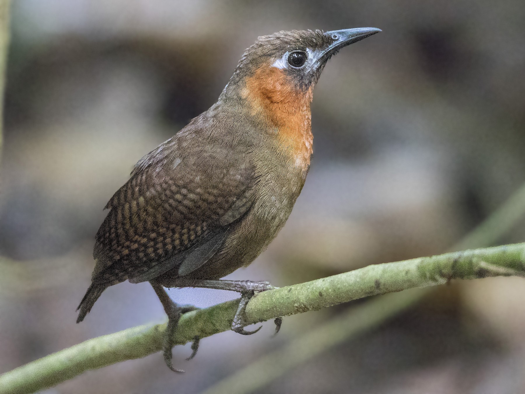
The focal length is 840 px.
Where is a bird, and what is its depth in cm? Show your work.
Position in the image: (218, 182)
Opposite edges: (79, 321), (336, 30)
Size in the image = √((336 − 79)² + (321 − 30)²) = 388 px
Actual size ≈ 11.3 cm
Depth = focal length × actual size ÷ size in the image = 840 × 11.3 ÷ 388 = 24.5 cm
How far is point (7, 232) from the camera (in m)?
0.328
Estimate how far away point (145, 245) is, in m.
0.239
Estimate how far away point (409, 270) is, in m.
0.185
